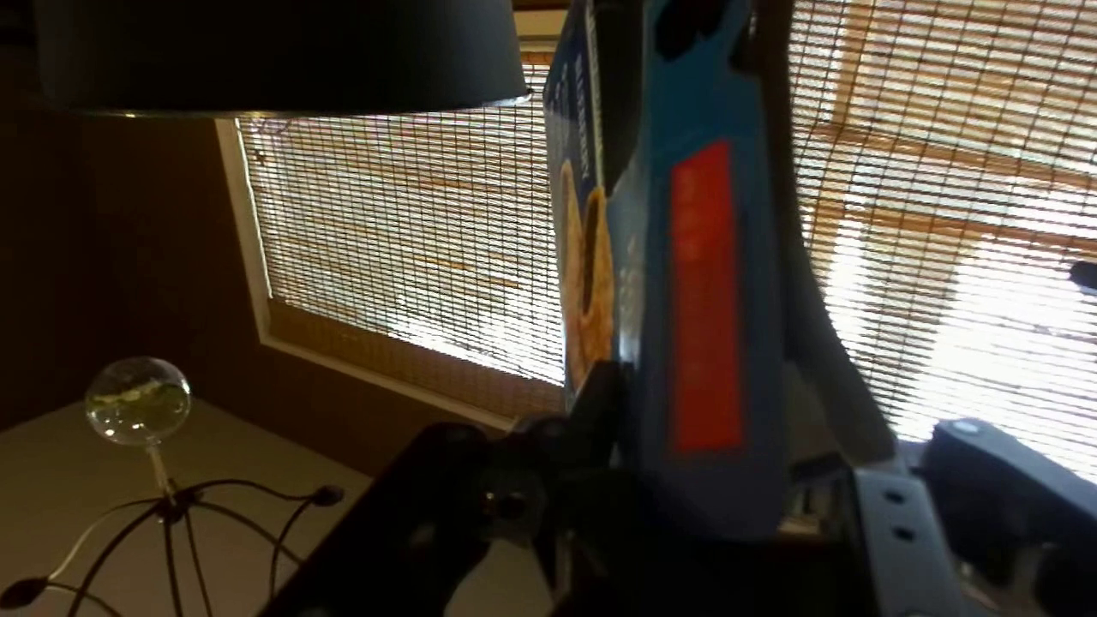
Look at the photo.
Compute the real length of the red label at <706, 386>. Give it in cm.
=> 5.0
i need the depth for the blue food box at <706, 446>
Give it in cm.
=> 10.2
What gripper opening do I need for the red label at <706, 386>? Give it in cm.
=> 1.1
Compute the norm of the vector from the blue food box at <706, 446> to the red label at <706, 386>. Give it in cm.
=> 1.0
